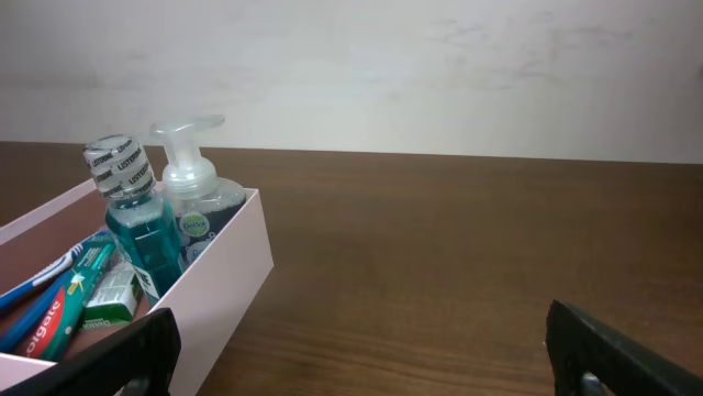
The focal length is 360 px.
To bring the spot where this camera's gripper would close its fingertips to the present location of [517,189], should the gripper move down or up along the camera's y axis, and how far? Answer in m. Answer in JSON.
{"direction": "up", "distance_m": 0.045}

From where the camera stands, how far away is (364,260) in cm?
37.8

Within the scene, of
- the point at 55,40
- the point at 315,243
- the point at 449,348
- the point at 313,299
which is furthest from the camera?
the point at 55,40

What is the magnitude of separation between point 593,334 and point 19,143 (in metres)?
1.046

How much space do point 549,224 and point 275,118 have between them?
466 millimetres

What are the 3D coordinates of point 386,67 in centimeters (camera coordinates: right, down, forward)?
(5.9, -20.3, 56.0)

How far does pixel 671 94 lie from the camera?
1.633 ft

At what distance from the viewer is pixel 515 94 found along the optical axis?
540 millimetres

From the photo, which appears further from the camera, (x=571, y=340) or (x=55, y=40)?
(x=55, y=40)

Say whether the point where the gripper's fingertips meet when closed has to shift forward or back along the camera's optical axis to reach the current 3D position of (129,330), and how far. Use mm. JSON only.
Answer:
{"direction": "back", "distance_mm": 17}

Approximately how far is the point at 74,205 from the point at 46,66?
51.9 centimetres

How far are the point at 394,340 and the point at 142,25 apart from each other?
2.126 ft

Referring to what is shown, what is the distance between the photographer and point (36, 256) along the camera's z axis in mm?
323

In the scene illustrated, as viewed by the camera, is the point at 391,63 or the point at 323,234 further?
the point at 391,63

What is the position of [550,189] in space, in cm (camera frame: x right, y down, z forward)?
(27.9, -1.0, 48.9)

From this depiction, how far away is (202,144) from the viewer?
70.0cm

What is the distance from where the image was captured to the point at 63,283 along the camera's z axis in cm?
29.9

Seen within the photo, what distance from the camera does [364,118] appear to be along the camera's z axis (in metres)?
0.608

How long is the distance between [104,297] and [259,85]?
16.67 inches

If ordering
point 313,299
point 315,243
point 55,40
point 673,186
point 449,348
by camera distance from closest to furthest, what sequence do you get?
point 449,348
point 313,299
point 315,243
point 673,186
point 55,40

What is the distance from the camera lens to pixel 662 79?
491 mm

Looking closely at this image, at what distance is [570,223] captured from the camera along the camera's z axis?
41.8cm

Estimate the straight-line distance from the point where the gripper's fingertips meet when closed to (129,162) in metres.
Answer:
0.184

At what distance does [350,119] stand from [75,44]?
1.729 ft

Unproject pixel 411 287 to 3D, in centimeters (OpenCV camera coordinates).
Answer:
(6.0, 8.7, 34.1)

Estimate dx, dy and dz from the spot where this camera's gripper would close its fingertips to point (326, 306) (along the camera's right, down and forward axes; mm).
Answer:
(-20, 65, 230)

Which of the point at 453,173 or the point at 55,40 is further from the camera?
the point at 55,40
